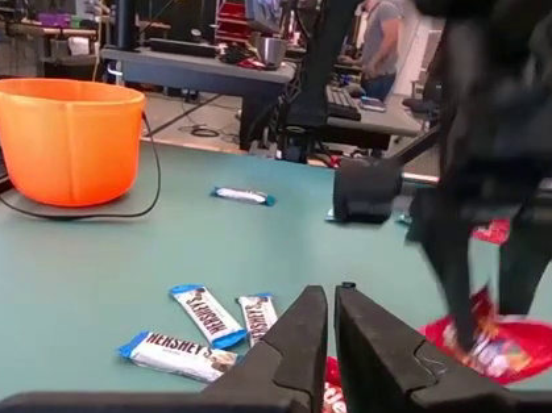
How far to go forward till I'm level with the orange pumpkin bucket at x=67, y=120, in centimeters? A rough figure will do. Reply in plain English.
Projected onto the approach axis, the distance from the fingertips to the orange pumpkin bucket at x=67, y=120 comes to 37 cm.
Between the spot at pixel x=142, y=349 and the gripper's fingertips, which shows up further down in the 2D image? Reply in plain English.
In the 2D image, the spot at pixel x=142, y=349 appears further down.
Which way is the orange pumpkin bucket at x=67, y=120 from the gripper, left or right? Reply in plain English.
In the photo, the orange pumpkin bucket at x=67, y=120 is found to the left of the gripper.
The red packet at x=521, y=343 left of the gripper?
No
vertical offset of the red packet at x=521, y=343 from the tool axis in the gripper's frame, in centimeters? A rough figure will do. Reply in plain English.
The up/down offset of the red packet at x=521, y=343 from the tool axis, in gripper coordinates, is 8 cm down.
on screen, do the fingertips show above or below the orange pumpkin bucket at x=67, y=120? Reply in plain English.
The fingertips appear below the orange pumpkin bucket at x=67, y=120 in the photo.
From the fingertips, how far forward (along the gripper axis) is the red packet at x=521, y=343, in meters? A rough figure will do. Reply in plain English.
Projected onto the approach axis, the distance from the fingertips to the red packet at x=521, y=343 comes to 0.09 m.
